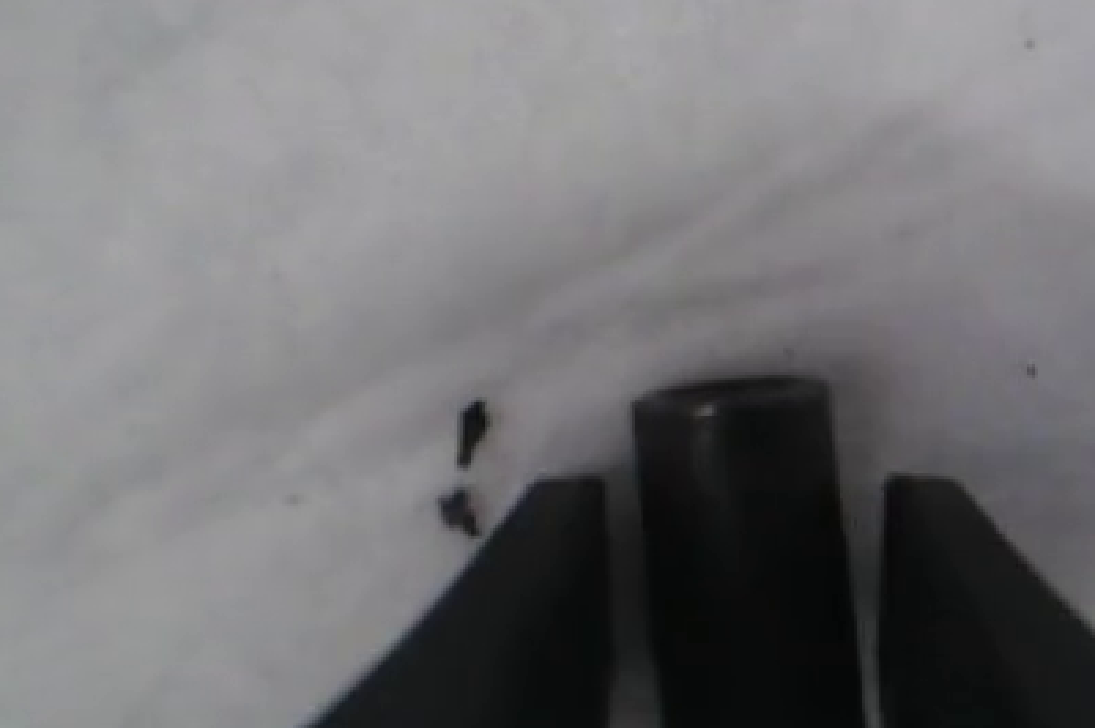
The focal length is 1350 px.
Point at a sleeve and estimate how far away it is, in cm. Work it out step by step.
Position in the image: (751, 630)
Edge pixels: (647, 607), (851, 587)
Size in pixels = sqrt((851 - 647)**2 + (607 - 587)**2) = 205 px
True size ~ 1.7 cm
Distance = focal length * true size / size in pixels = 1350 * 1.7 / 205 = 11.2 cm
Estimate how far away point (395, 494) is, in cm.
11.6
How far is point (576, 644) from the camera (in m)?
0.099
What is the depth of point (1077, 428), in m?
0.129
